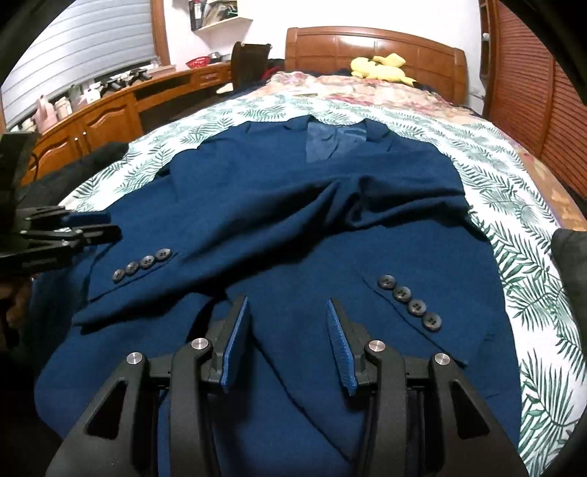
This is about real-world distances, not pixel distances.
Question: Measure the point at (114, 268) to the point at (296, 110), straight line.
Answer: 64.3 cm

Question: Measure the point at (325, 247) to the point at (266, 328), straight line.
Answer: 8.6 cm

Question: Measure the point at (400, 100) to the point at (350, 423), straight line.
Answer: 132.3 cm

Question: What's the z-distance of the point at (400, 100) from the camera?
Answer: 91.5 cm

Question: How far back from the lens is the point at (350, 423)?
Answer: 7.5 cm

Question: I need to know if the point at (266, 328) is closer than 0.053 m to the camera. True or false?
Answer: false

